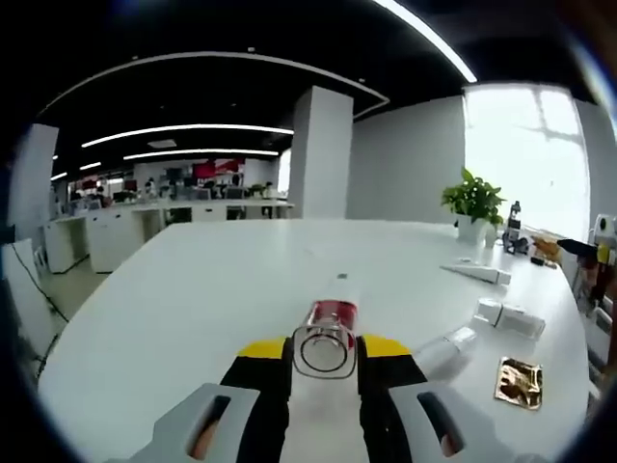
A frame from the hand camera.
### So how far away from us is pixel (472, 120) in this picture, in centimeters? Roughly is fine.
about 162 centimeters

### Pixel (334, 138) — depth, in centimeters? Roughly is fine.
about 269 centimeters

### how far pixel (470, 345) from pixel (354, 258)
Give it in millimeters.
about 325 millimeters

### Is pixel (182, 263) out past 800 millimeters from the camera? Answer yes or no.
no

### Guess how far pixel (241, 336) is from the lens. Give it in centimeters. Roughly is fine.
about 18 centimeters

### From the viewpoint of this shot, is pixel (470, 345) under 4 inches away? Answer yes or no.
no

